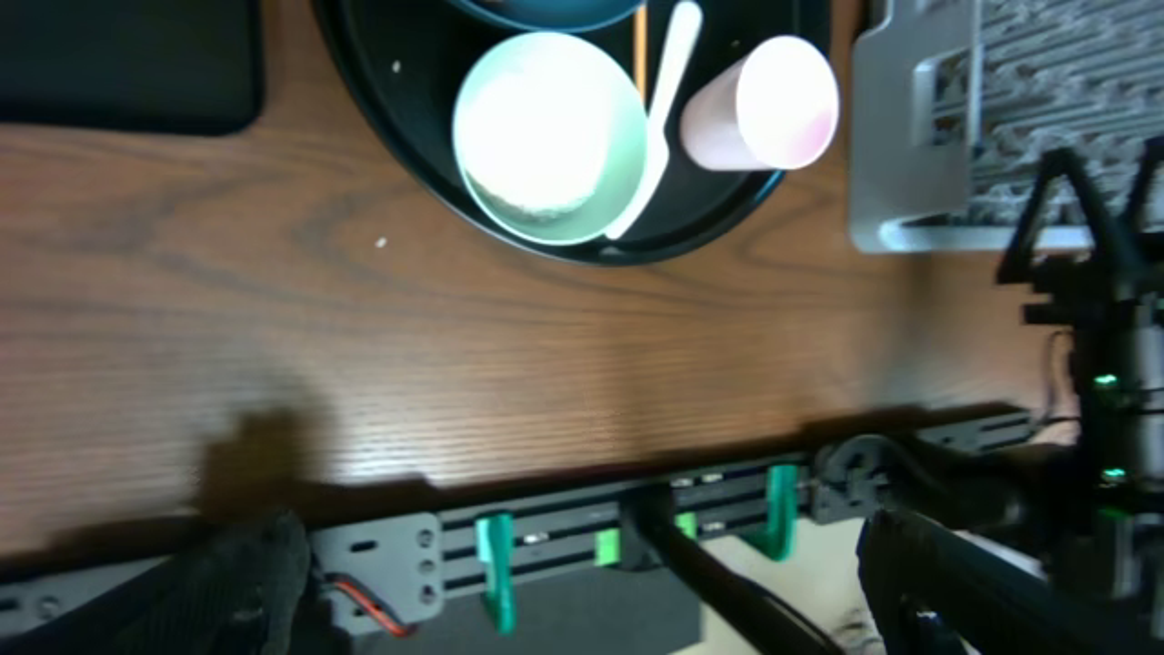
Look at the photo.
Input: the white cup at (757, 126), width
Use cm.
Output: 9.7 centimeters
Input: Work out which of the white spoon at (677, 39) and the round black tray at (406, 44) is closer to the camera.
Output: the round black tray
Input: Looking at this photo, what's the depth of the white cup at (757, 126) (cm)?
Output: 37.1 centimeters
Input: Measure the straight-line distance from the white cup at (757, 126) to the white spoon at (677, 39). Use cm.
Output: 9.4 centimeters
